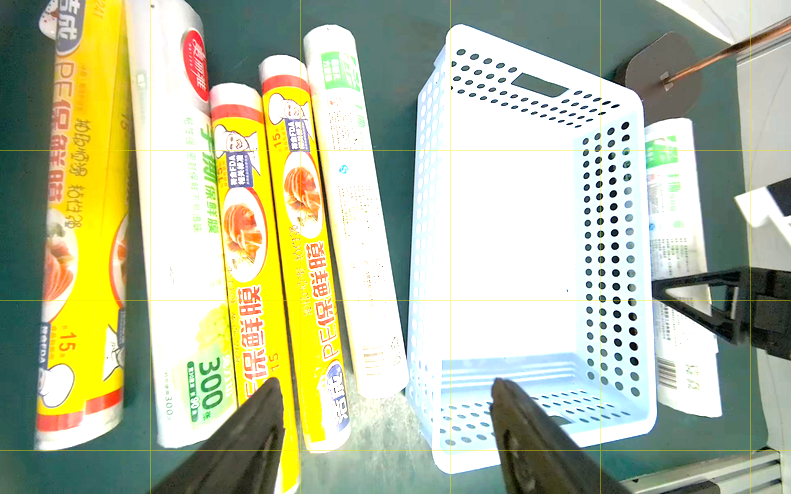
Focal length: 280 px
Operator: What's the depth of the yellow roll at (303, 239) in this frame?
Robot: 221 mm
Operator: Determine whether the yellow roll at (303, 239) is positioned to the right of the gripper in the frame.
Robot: no
